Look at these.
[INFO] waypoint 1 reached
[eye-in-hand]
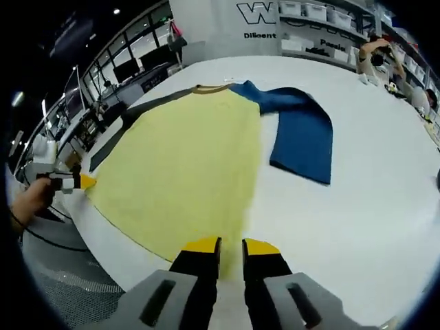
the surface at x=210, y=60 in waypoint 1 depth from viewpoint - 84 cm
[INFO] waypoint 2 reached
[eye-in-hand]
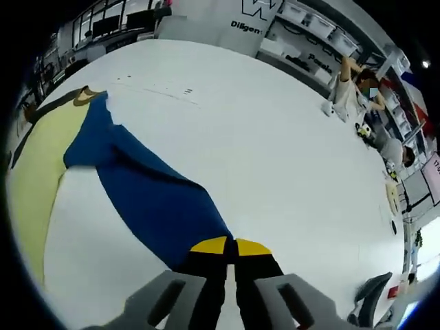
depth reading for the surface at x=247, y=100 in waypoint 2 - 31 cm
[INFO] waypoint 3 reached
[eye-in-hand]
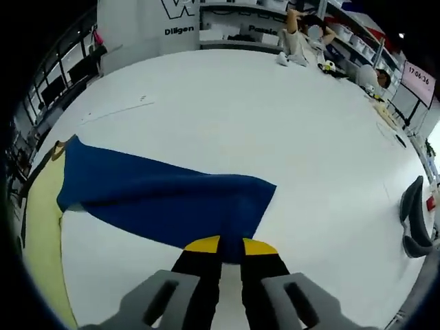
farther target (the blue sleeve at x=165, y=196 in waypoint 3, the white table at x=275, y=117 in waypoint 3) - The white table
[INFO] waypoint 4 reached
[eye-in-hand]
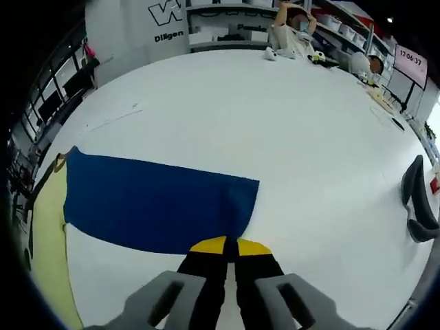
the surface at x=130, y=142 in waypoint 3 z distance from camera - 18 cm
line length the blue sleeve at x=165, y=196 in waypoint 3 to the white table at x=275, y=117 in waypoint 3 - 20 cm
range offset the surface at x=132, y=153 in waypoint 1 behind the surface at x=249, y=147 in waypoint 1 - 5 cm
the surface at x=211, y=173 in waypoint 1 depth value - 19 cm
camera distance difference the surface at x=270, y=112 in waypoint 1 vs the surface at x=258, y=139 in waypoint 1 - 5 cm
